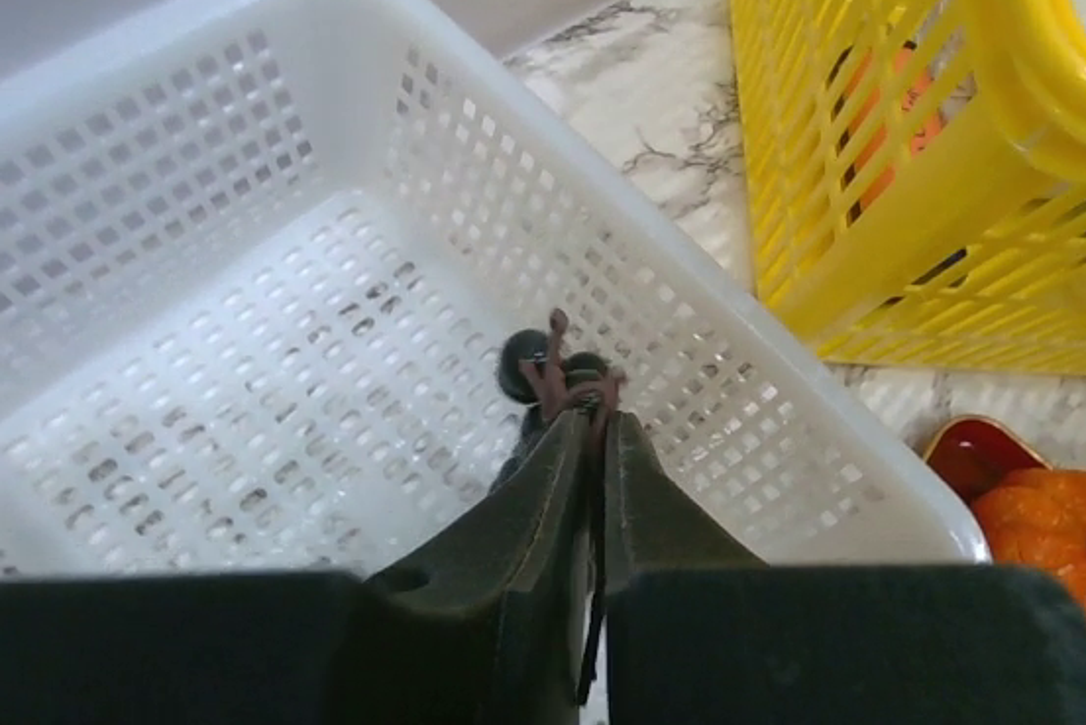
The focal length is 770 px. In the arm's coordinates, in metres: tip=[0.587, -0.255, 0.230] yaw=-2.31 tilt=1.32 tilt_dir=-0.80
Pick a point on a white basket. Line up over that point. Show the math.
White basket: pixel (199, 169)
Going straight down, the gripper lands at: (517, 572)
Error right in the image ≈ -0.139 m
Error up in the image ≈ 0.140 m
Image right, in the arm's axes = (cos(yaw), sin(yaw)) = (cos(-2.31), sin(-2.31)) = (-0.674, -0.739)
Image up, in the arm's axes = (-sin(yaw), cos(yaw)) = (0.739, -0.674)
Move = error right × image right + error up × image up = -0.139 × (-0.674, -0.739) + 0.140 × (0.739, -0.674) = (0.197, 0.008) m
New position = tip + move = (0.587, -0.255) + (0.197, 0.008) = (0.784, -0.247) m
Length of the move = √(0.197² + 0.008²) = 0.197 m
Lined up already (within 0.02 m)? 0.197 ≥ 0.02, so no
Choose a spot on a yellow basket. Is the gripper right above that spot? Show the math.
Yellow basket: pixel (884, 111)
Going straight down, the gripper lands at: (517, 572)
Error right in the image ≈ 0.097 m
Error up in the image ≈ 0.125 m
Image right, in the arm's axes = (cos(yaw), sin(yaw)) = (cos(-2.31), sin(-2.31)) = (-0.674, -0.739)
Image up, in the arm's axes = (-sin(yaw), cos(yaw)) = (0.739, -0.674)
Move = error right × image right + error up × image up = 0.097 × (-0.674, -0.739) + 0.125 × (0.739, -0.674) = (0.027, -0.156) m
New position = tip + move = (0.587, -0.255) + (0.027, -0.156) = (0.614, -0.411) m
Length of the move = √(0.027² + (-0.156)²) = 0.158 m
Lined up (within 0.02 m)? 0.158 ≥ 0.02, so no
